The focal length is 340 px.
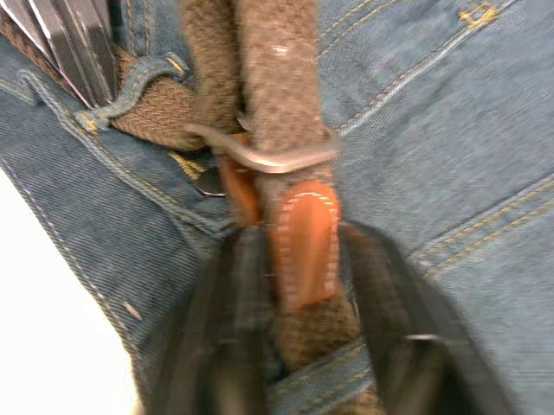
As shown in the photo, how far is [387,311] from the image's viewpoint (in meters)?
0.066

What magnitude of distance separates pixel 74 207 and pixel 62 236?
0.036ft

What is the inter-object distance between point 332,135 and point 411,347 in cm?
5.7

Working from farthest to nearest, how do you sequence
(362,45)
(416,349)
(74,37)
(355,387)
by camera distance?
(362,45), (74,37), (355,387), (416,349)

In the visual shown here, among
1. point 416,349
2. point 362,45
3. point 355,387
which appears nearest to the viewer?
point 416,349

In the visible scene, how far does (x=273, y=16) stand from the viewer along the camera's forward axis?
9.1 centimetres

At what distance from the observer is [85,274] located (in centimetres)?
11.1

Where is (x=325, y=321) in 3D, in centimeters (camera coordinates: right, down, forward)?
(1.3, 3.2, 9.4)

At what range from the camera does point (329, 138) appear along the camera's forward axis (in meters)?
0.094

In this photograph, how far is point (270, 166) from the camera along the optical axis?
91mm

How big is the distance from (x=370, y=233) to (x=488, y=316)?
2.31 inches

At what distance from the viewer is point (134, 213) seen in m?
0.117

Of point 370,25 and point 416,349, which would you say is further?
point 370,25

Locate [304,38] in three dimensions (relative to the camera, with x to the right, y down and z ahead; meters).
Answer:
(0.008, -0.047, 0.095)

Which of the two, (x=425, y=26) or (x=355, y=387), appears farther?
(x=425, y=26)

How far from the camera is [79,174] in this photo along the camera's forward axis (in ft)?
0.404

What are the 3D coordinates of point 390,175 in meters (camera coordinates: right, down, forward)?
(0.043, -0.011, 0.128)

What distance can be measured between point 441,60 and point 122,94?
132 mm

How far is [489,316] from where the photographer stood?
11.1 cm

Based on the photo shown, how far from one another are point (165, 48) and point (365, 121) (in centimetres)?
8.6

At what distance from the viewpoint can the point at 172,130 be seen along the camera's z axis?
4.94 inches

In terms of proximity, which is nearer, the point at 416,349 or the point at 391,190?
the point at 416,349

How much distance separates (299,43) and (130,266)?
3.45 inches
